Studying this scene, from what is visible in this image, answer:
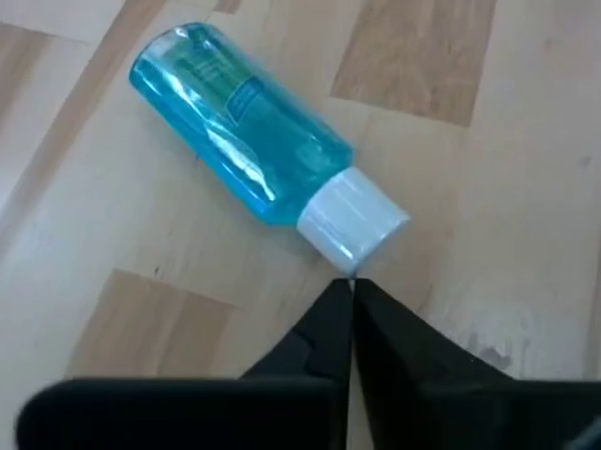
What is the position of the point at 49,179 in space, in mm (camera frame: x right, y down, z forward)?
(-80, -15, 131)

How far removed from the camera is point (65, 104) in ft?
0.461

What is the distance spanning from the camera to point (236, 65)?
113mm

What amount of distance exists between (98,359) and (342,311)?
0.072m

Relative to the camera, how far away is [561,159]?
0.387 ft

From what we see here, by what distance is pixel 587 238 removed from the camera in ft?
0.360

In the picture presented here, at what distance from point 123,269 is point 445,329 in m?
0.092

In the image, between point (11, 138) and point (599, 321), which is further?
point (11, 138)

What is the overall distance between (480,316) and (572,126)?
67mm

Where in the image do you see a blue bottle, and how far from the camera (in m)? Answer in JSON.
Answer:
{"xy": [241, 125], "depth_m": 0.106}

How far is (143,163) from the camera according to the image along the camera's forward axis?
0.130 m

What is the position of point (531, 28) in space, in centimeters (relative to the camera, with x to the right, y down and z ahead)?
(7.9, -6.7, 13.4)

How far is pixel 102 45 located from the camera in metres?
0.148

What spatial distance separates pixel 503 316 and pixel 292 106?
79 millimetres

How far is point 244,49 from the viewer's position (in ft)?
0.465

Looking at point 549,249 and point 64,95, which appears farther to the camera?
point 64,95

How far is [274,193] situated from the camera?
10.1 centimetres

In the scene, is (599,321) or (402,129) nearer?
(599,321)
